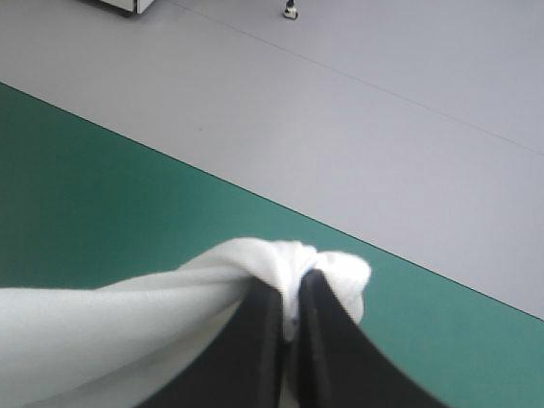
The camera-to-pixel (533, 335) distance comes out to 609 mm.
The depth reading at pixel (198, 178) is 656 mm.
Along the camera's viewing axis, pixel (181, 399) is 68 mm out.
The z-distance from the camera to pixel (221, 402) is 67 mm.
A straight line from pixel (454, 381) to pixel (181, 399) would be 556 mm long.
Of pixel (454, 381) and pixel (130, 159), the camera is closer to pixel (454, 381).
